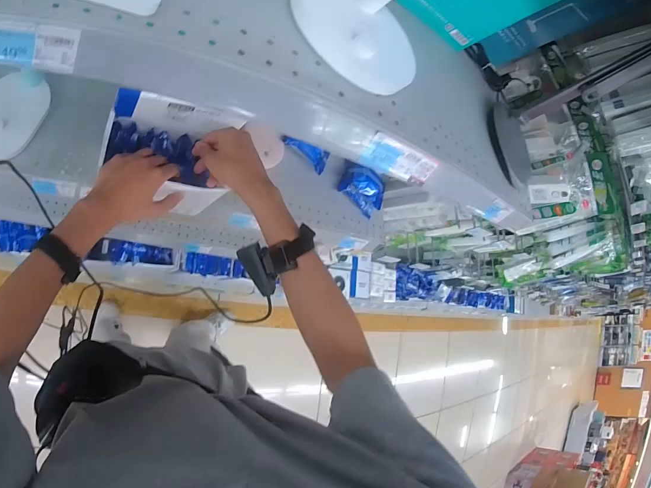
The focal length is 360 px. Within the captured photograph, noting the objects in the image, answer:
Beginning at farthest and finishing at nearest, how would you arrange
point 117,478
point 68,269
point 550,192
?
point 550,192, point 68,269, point 117,478

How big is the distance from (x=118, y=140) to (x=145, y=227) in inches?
18.53

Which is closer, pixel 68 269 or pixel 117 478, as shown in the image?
pixel 117 478

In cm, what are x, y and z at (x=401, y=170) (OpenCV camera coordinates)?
(8.8, -8.2, 40.1)

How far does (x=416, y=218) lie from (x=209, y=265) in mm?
683

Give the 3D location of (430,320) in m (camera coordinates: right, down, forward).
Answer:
(0.688, 0.476, 2.241)

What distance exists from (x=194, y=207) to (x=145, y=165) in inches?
7.94

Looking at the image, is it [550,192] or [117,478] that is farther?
[550,192]

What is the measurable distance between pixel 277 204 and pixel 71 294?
3.784 ft

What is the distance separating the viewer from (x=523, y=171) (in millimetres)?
579

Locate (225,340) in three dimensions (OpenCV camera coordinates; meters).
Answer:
(-0.525, 0.524, 1.859)

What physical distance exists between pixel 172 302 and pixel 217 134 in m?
1.121

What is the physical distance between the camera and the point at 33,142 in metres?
0.447

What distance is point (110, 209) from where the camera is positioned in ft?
1.233

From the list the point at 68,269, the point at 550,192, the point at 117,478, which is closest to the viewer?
the point at 117,478

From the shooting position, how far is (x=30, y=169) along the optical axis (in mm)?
452

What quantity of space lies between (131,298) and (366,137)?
1.298 m

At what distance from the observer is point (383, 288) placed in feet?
5.782

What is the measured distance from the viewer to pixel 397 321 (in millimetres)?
2041

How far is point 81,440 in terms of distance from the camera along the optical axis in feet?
0.875

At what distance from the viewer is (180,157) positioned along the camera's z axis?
1.743 ft

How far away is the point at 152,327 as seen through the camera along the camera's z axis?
3.915 feet

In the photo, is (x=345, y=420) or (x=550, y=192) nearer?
(x=345, y=420)
